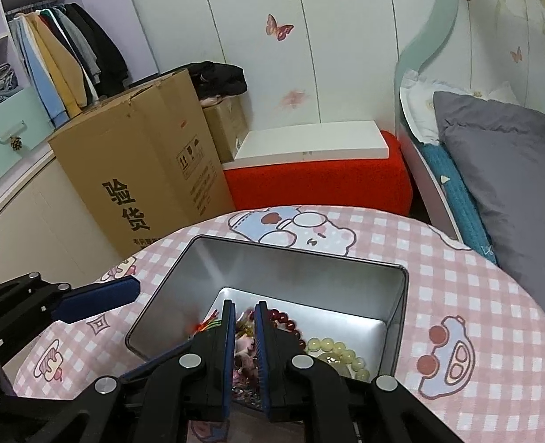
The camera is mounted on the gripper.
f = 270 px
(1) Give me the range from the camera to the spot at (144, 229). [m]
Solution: 0.880 m
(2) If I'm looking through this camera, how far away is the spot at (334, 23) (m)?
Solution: 0.924 m
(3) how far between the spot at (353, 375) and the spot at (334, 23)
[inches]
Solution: 48.9 in
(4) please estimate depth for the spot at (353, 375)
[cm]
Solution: 14.9 cm
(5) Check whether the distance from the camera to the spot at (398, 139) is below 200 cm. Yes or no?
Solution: Yes
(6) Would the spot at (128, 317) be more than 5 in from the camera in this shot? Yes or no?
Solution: Yes
